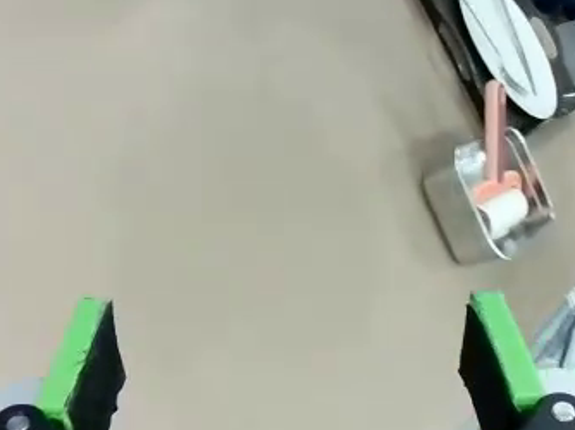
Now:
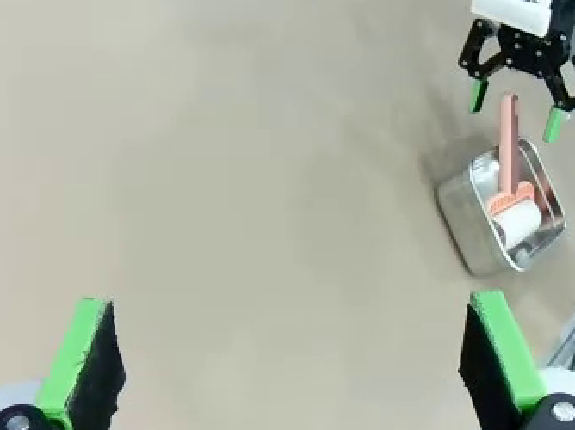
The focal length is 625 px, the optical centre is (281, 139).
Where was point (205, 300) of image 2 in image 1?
[193, 283]
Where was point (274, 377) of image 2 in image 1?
[260, 361]
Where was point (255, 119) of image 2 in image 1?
[244, 107]
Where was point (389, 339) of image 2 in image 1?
[376, 326]
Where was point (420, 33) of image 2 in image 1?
[410, 26]
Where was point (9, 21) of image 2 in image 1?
[2, 8]
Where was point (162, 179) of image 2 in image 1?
[151, 164]
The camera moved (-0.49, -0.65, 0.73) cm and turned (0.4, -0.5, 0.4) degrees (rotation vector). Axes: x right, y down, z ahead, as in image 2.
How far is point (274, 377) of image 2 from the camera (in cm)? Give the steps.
In image 1: (260, 361)
Lens distortion: too large to triangulate
Depth by eye: about 42.3 cm
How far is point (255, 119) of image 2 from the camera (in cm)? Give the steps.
In image 1: (244, 107)
Lens distortion: small
Without the rotation = (244, 107) rotated by (-0.4, 0.5, -0.4) degrees = (249, 112)
Parallax in y = 112 - 119 = -7 px, too small to triangulate
Depth by eye: about 51.8 cm
